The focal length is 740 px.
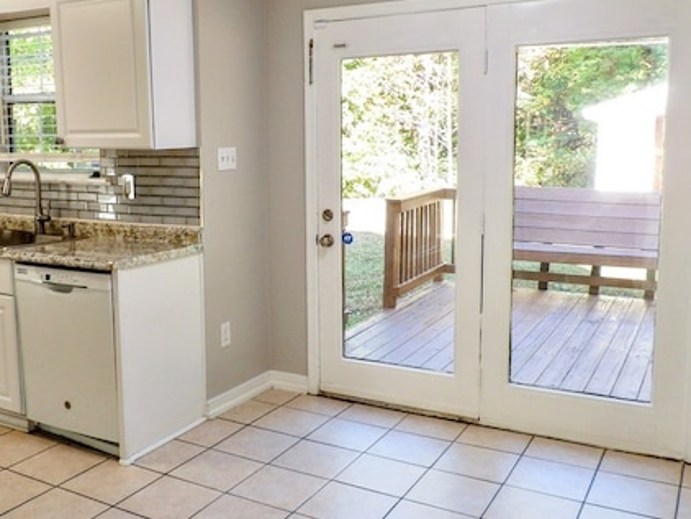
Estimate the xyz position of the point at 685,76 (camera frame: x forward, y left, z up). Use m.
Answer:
(3.08, -1.35, 0.74)

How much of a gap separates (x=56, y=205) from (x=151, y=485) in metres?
1.78

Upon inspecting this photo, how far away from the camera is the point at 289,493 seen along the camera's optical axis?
2931 mm

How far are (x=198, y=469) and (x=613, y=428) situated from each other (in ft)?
5.94

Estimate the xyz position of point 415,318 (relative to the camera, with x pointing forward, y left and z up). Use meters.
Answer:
(3.80, -0.35, -0.30)

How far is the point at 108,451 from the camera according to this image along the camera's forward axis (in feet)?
10.6

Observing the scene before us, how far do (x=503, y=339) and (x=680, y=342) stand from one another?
2.39ft

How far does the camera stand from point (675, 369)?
327 centimetres

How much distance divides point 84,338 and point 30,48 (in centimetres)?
188

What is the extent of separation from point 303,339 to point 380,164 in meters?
1.04

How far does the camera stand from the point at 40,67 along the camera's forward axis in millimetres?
3988

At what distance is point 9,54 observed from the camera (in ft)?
13.5

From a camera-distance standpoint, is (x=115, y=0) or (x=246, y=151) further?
(x=246, y=151)

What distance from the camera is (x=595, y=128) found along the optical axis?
328 centimetres

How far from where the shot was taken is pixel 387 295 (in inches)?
152

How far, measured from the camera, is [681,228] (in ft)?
10.4

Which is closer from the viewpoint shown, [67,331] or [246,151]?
[67,331]

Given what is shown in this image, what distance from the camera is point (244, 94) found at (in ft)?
12.3

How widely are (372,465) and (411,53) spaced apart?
191 cm

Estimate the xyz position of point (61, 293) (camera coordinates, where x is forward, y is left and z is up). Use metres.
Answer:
(3.17, 1.25, -0.15)
